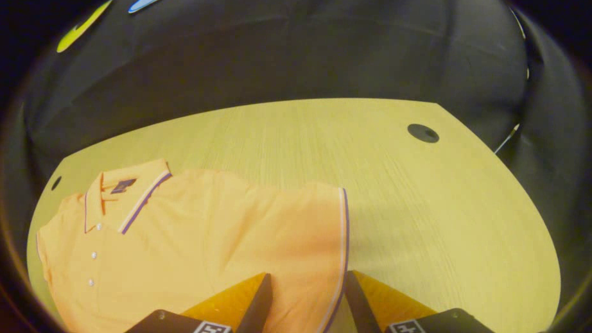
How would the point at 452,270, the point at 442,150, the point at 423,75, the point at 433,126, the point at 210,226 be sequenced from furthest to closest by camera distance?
1. the point at 423,75
2. the point at 433,126
3. the point at 442,150
4. the point at 210,226
5. the point at 452,270

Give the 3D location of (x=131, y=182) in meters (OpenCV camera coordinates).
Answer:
(-0.241, 0.017, 0.228)

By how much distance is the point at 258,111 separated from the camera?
1.177ft

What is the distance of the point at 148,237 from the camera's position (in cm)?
15.3

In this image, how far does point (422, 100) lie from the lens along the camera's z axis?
38.4 cm

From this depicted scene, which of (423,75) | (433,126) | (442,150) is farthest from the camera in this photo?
(423,75)

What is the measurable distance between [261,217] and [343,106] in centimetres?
27.5

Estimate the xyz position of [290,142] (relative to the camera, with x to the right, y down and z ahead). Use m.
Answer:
(-0.007, -0.035, 0.266)

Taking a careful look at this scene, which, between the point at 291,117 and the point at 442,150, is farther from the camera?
the point at 291,117

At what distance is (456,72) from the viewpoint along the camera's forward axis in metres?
0.311

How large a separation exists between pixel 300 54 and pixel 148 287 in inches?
17.07

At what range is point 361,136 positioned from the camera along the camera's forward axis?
0.878ft

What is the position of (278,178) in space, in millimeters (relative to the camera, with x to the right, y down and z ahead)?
(-18, 14, 212)

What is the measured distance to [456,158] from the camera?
0.718 ft

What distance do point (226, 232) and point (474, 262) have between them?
0.220 m

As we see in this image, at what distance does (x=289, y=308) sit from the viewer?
0.109 m

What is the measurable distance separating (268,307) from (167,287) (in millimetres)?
88

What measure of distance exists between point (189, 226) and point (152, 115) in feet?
1.221

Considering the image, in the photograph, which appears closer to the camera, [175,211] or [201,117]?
[175,211]

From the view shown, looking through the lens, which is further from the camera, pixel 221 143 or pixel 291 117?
pixel 291 117

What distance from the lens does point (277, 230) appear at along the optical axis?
161 millimetres

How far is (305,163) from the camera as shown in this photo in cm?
22.8

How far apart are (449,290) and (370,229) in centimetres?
9.1
